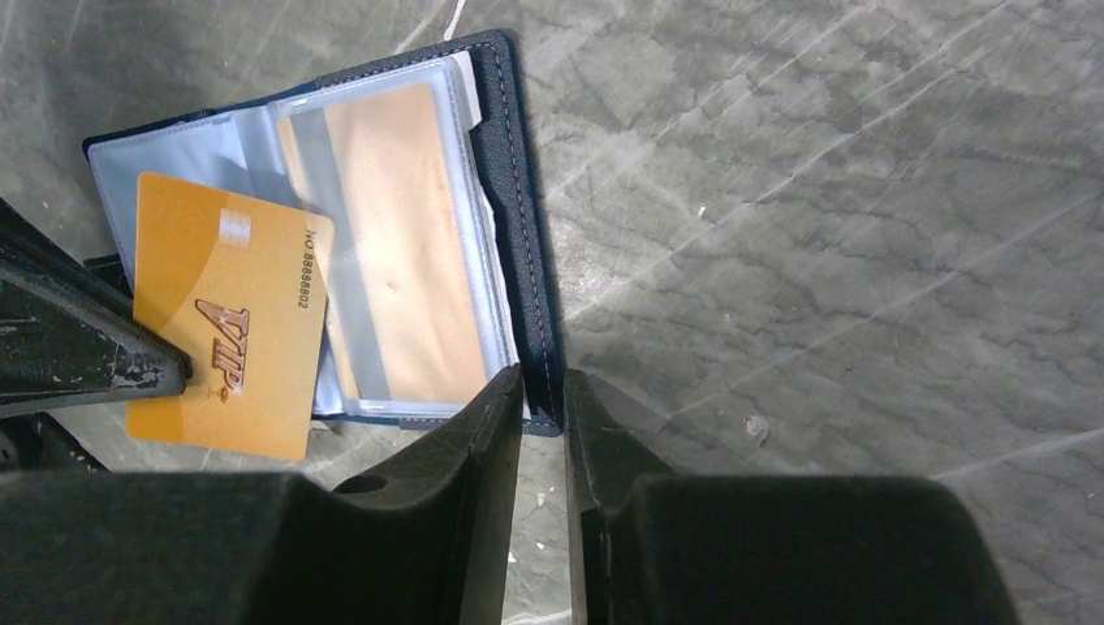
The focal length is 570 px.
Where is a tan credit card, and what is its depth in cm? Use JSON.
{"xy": [228, 276], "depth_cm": 16.6}
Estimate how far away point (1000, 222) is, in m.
0.106
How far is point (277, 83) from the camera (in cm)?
16.5
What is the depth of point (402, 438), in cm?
18.6
